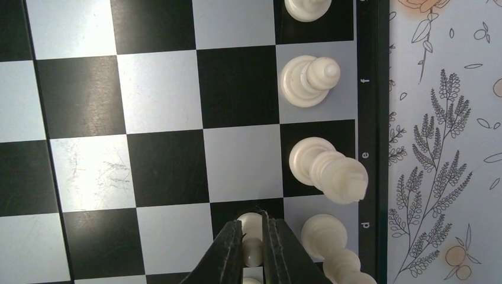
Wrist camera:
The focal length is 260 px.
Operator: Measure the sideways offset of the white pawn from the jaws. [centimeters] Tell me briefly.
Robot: Best guess: 0.3 centimetres to the left.
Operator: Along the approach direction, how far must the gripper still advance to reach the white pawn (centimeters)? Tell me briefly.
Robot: 1.2 centimetres more.
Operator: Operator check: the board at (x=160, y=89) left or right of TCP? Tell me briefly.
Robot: Confirmed: left.
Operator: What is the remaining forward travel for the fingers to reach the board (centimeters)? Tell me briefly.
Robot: About 2.9 centimetres along the axis.
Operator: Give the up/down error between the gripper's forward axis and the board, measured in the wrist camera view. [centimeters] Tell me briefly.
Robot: Target offset 4.8 centimetres up.
